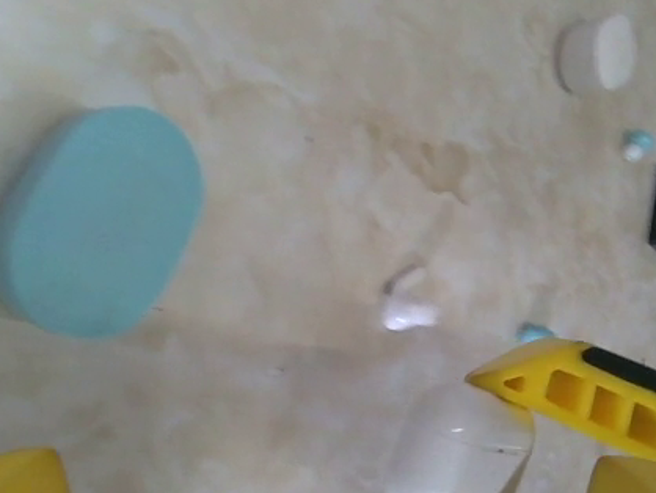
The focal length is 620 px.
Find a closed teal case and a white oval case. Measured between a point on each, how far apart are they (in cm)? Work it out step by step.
Closed teal case: at (94, 220), depth ≈ 14.4 cm
White oval case: at (597, 52), depth ≈ 34.0 cm
Offset across the image ≈ 23.1 cm
Depth offset = 34.0 - 14.4 = 19.6 cm
Total distance = √(offset across the image² + depth offset²) = √(23.1² + 19.6²) = 30.3 cm
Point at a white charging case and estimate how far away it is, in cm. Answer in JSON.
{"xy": [459, 456], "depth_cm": 17.6}
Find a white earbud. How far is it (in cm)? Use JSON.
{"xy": [408, 305], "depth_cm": 25.2}
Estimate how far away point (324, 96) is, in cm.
22.8
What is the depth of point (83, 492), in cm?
17.3
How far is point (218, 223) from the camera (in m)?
0.199
